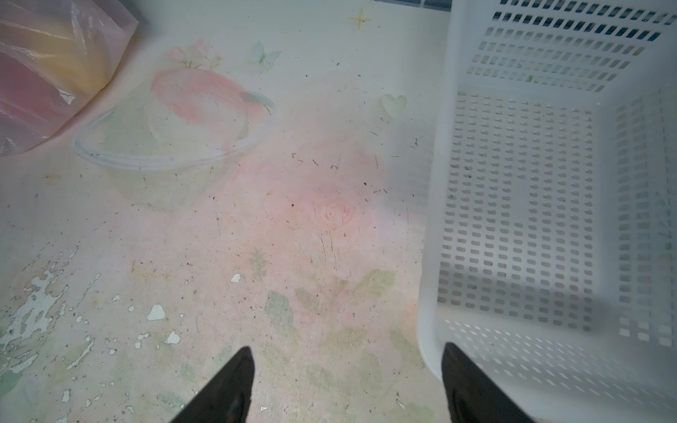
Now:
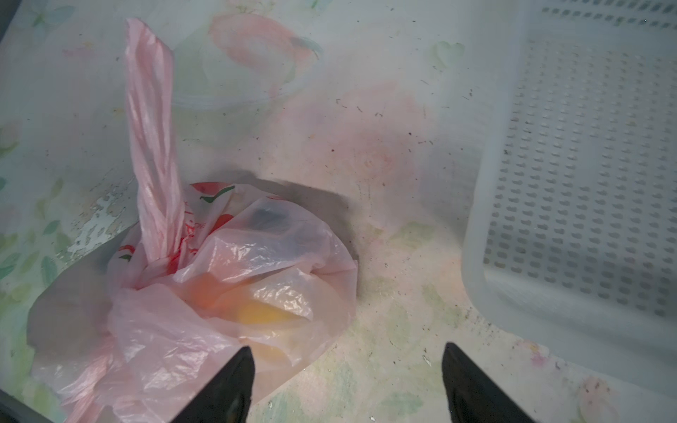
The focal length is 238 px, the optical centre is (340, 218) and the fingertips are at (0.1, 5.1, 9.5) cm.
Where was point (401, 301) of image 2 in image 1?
[371, 348]
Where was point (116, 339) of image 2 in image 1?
out of view
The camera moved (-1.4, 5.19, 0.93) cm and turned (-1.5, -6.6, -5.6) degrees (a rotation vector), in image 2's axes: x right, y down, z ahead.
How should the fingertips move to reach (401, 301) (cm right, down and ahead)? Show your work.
Match in image 1: (371, 348)
Lens distortion: small
With the camera's turn undone = (371, 348) rotated by (1.5, 6.6, 5.6) degrees = (386, 346)
Shift in y = 346 - 301 = 45 px
Pixels from centre = 346 - 218 = 128 px
Depth = (focal length * move down - pixels from centre * move ahead) / shift = (238 * 5.19 - 128 * 0.93) / 45 = (1235.22 - 119.04) / 45 = 1116.18 / 45 = 24.8 cm
Right of the camera ≈ 6.3 cm
Down from the camera ≈ 8.1 cm
From the fingertips = (right, down, depth) - fingertips = (6.3, 8.1, 24.8) - (0.1, 5.1, 9.5) = (6.2, 3.0, 15.3) cm
Between the fingers? no
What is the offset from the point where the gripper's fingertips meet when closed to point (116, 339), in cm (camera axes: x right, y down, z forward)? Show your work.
Match in image 1: out of view, so can't triangulate
Depth ≈ 16.6 cm
Right of the camera ≈ -15.7 cm
Down from the camera ≈ 7.9 cm
From the fingertips = (right, down, depth) - fingertips = (-15.7, 7.9, 16.6) - (0.1, 5.1, 9.5) = (-15.8, 2.8, 7.1) cm
Between the fingers? no
